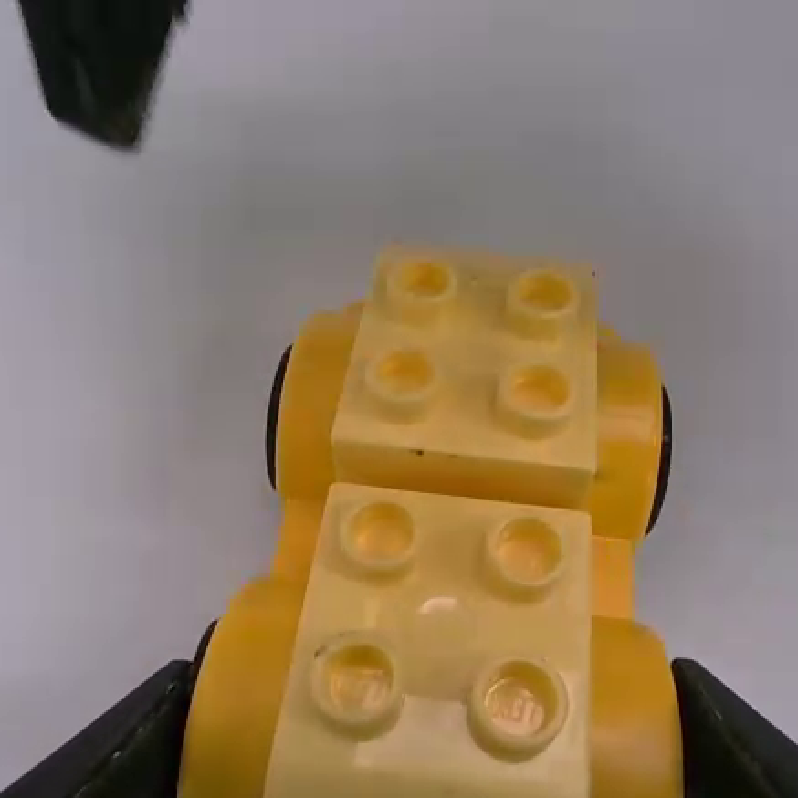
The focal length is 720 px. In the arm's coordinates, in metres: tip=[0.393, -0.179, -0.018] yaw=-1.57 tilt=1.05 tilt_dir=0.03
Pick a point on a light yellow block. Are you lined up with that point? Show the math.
Light yellow block: at (431, 744)
Going straight down, the gripper lands at: (421, 703)
Error right in the picture ≈ 0.002 m
Error up in the picture ≈ -0.010 m
Picture right, in the arm's axes = (cos(yaw), sin(yaw)) = (cos(-1.57), sin(-1.57)) = (0.001, -1.000)
Picture up, in the arm's axes = (-sin(yaw), cos(yaw)) = (1.000, 0.001)
Move = error right × picture right + error up × picture up = 0.002 × (0.001, -1.000) + (-0.010) × (1.000, 0.001) = (-0.010, -0.002) m
Goal = tip + move = (0.393, -0.179) + (-0.010, -0.002) = (0.383, -0.181) m
Distance to move = √((-0.010)² + (-0.002)²) = 0.010 m
Lined up (within 0.02 m)? 0.010 < 0.02, so yes
